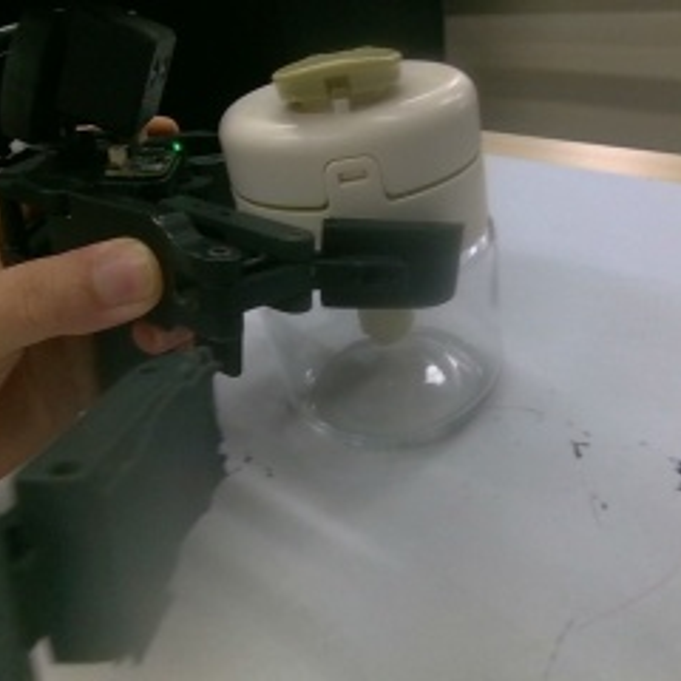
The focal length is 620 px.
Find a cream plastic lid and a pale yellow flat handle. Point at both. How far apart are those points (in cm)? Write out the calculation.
Cream plastic lid: pixel (344, 143), depth ≈ 15.6 cm
Pale yellow flat handle: pixel (339, 72), depth ≈ 15.4 cm
Gap in the image plane ≈ 1.7 cm
Depth gap = 15.6 - 15.4 = 0.2 cm
Distance = √(gap in the image plane² + depth gap²) = √(1.7² + 0.2²) = 1.7 cm
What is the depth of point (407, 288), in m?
0.16
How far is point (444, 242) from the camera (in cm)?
16.1
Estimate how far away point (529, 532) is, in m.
0.18
